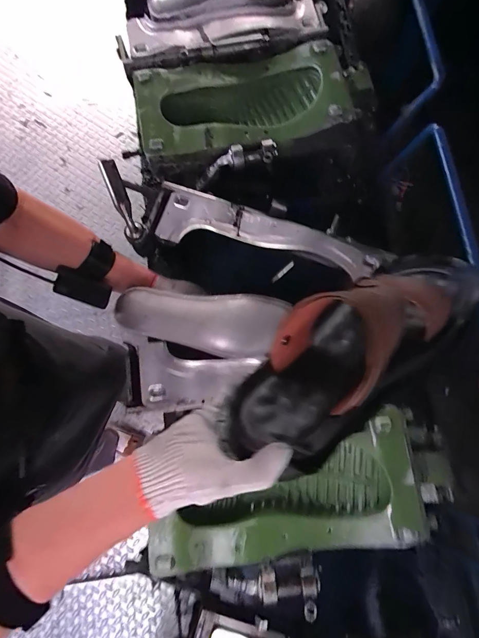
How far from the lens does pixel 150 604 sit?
1.07 metres

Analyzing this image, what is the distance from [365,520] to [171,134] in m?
0.64

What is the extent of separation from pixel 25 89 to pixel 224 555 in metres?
1.88

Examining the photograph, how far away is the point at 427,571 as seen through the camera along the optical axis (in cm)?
52.5

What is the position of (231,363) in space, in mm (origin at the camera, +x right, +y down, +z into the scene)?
(-11, 62, 449)

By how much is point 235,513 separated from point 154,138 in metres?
0.57

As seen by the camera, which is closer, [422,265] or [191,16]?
[422,265]

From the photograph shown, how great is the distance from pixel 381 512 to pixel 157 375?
352 mm

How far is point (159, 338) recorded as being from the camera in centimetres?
46.4

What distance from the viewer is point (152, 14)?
564 millimetres

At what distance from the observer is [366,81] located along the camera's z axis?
531mm

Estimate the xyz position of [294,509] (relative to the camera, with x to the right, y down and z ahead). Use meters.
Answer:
(0.077, 0.265, 0.452)

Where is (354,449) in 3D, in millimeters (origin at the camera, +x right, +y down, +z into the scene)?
(158, 180, 446)

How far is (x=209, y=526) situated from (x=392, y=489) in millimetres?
242

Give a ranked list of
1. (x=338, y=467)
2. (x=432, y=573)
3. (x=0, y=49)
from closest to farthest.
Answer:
1. (x=338, y=467)
2. (x=432, y=573)
3. (x=0, y=49)

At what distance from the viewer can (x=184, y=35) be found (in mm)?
560

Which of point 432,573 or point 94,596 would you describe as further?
point 94,596

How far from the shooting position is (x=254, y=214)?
0.50 meters

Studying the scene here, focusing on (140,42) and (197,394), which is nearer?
(197,394)

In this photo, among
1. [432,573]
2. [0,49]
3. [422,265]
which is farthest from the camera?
[0,49]

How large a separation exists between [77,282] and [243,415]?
29.6cm

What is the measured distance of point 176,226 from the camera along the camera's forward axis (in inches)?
19.78

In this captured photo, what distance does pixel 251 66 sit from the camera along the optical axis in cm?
55.4
